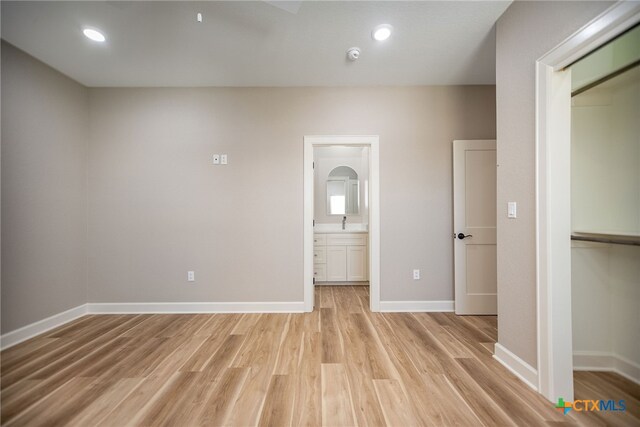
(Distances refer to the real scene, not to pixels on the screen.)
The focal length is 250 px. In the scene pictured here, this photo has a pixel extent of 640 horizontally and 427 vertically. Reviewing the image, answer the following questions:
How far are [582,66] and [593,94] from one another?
0.22m

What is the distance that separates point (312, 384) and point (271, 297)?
1.39 metres

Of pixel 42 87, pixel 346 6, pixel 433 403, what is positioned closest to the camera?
pixel 433 403

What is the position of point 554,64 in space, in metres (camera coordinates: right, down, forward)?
(1.37, -0.87, 1.47)

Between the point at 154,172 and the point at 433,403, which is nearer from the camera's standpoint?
the point at 433,403

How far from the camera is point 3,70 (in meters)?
2.13

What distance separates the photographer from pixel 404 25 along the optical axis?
1.99 m

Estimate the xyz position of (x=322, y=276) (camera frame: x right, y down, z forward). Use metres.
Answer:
(0.04, 1.01, 4.01)

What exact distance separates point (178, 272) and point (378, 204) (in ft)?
8.06

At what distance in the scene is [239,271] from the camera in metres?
2.92

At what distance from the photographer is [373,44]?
7.23 ft

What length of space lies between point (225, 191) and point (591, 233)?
3.17m

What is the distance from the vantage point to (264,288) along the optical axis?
2.91 m

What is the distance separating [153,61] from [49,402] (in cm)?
277

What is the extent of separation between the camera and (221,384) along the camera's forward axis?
1623 mm

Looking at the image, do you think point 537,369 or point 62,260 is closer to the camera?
point 537,369

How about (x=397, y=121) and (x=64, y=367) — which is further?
(x=397, y=121)

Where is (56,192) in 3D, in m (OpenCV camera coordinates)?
(-2.71, -0.22, 2.57)

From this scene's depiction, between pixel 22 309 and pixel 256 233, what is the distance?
2.14 metres

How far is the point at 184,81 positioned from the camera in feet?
9.20

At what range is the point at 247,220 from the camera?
2932 mm

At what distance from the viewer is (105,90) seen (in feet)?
9.60

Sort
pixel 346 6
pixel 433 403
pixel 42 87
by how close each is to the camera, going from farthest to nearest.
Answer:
pixel 42 87
pixel 346 6
pixel 433 403
